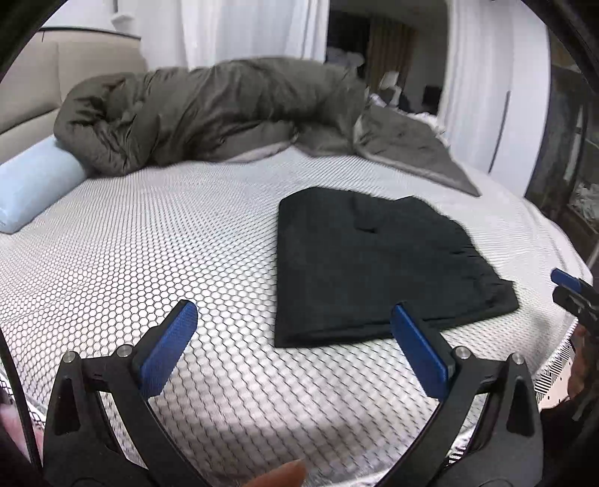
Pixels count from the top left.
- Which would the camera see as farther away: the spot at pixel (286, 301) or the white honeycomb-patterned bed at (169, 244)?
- The white honeycomb-patterned bed at (169, 244)
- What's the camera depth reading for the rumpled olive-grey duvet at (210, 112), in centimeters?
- 56.0 cm
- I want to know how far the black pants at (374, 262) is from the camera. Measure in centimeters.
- 29.7 cm
